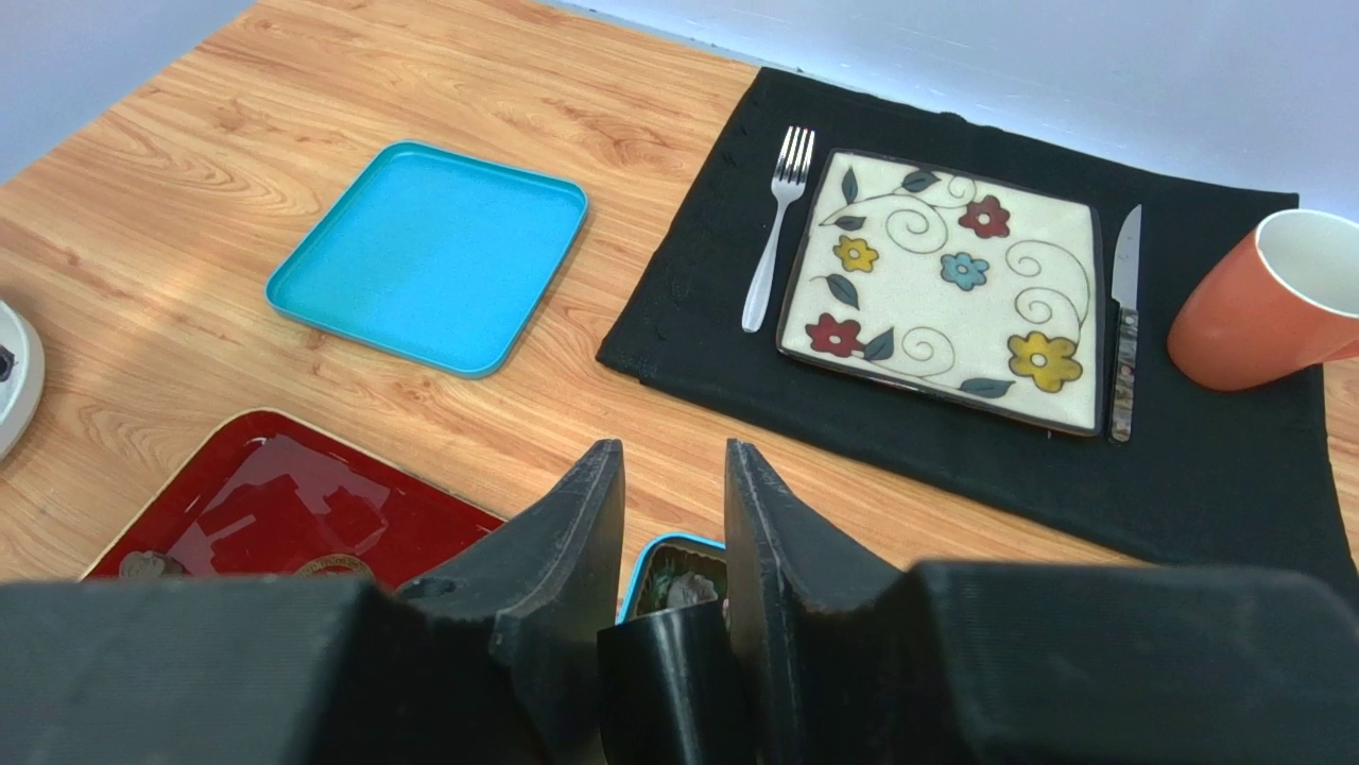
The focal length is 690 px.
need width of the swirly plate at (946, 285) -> 0.214 m
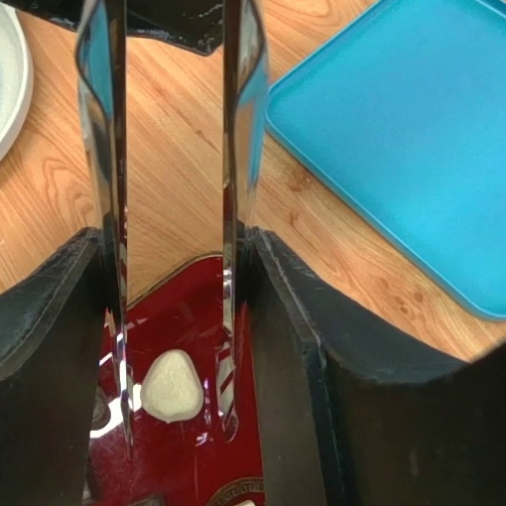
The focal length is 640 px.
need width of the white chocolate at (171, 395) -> 0.028 m
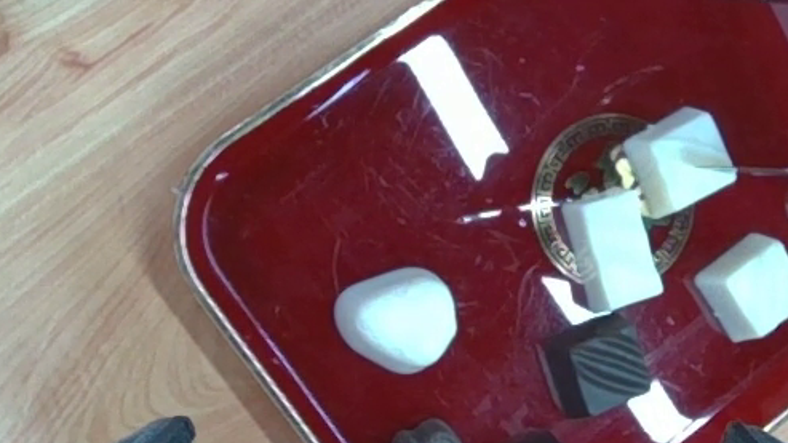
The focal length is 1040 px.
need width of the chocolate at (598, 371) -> 0.030 m
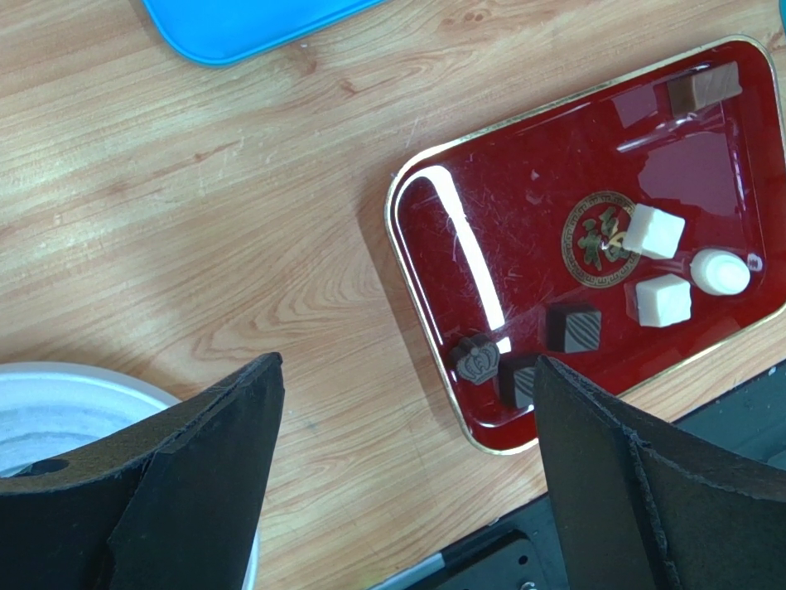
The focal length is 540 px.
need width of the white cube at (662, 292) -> 0.030 m
